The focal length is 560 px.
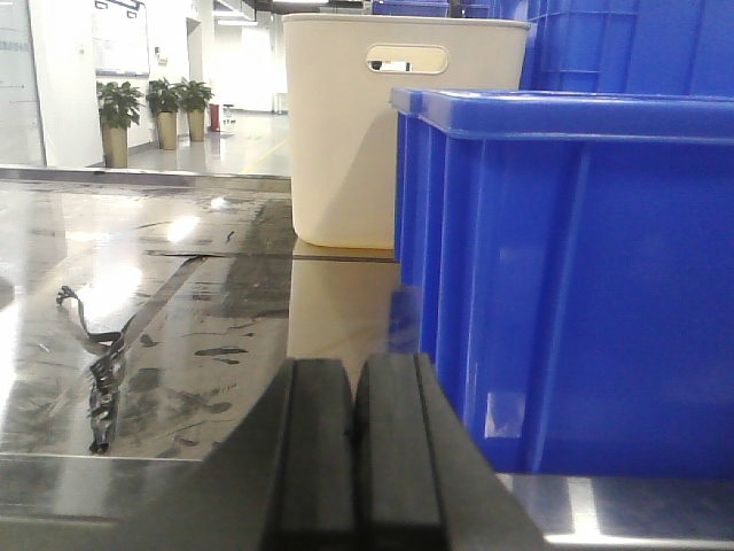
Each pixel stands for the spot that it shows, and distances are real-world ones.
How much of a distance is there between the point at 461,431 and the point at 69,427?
0.267m

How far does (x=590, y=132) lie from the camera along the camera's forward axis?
0.643 feet

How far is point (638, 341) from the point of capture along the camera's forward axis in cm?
23.1

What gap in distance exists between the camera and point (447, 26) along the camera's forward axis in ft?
1.694

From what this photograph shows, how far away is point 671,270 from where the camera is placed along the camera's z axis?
22.2cm

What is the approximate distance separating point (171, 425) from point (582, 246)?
0.705 feet

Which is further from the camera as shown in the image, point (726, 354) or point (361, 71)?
point (361, 71)

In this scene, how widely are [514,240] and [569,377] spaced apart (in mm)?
63

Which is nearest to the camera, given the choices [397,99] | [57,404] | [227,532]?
[227,532]

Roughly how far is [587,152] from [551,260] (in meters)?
0.043

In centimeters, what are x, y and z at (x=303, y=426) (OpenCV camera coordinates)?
(-0.7, 2.6, 8.6)

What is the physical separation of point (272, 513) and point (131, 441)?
0.242 m

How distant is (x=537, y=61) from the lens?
0.596 metres

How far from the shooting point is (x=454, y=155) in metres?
0.229

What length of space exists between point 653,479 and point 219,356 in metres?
0.247

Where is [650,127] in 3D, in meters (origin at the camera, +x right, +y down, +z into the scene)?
(0.103, -0.043, 0.197)

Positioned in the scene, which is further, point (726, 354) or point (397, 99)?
point (397, 99)

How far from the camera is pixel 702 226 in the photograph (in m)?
0.217

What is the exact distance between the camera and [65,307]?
43.7cm

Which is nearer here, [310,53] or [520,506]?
[520,506]

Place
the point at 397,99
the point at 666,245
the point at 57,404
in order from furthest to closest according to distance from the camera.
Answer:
1. the point at 397,99
2. the point at 57,404
3. the point at 666,245

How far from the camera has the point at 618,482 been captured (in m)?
0.239

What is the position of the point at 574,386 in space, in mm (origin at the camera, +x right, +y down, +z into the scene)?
(92, 56, 236)
